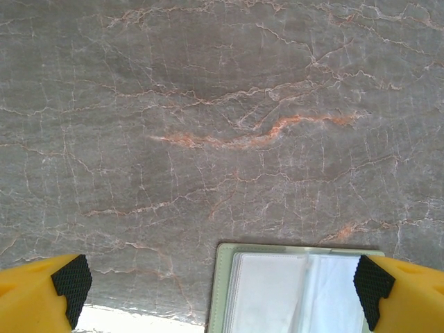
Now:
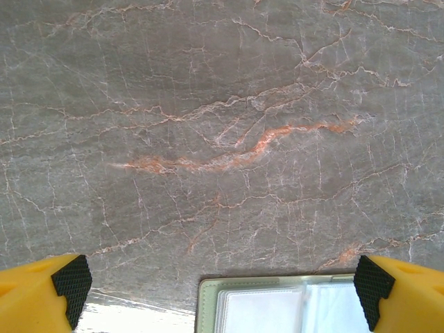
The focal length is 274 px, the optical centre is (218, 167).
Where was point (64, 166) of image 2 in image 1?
[111, 135]
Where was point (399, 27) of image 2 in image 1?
[394, 40]
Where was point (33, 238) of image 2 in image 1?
[81, 194]
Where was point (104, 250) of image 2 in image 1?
[139, 210]
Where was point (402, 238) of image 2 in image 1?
[392, 221]
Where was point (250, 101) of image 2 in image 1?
[267, 92]
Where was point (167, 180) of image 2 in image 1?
[195, 153]
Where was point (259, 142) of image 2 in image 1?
[274, 127]
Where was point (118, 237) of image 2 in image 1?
[151, 200]
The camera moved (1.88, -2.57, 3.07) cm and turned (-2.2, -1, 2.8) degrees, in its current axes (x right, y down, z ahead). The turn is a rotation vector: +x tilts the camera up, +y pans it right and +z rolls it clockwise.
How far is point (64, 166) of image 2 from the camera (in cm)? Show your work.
In image 1: (111, 135)
Lens distortion: small
With the camera's turn undone = (111, 135) rotated by (2.2, 1, -2.8) degrees = (114, 130)
Shift in x = 114 − 64 = 50 px
Pixels from centre = 114 − 218 = -104 px
Depth = (focal length × move right − pixels from centre × move ahead) ÷ shift = (274 × 1.88 − (-104) × 3.07) ÷ 50 = (515.12 − (-319.28)) ÷ 50 = 834.4 ÷ 50 = 16.7 cm
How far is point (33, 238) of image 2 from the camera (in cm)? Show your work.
In image 1: (81, 194)
Lens distortion: small
With the camera's turn undone = (81, 194) rotated by (2.2, 1, -2.8) degrees = (89, 190)
Shift in x = 89 − 33 = 56 px
Pixels from centre = 89 − 218 = -129 px
Depth = (focal length × move right − pixels from centre × move ahead) ÷ shift = (274 × 1.88 − (-129) × 3.07) ÷ 56 = (515.12 − (-396.03)) ÷ 56 = 911.15 ÷ 56 = 16.3 cm
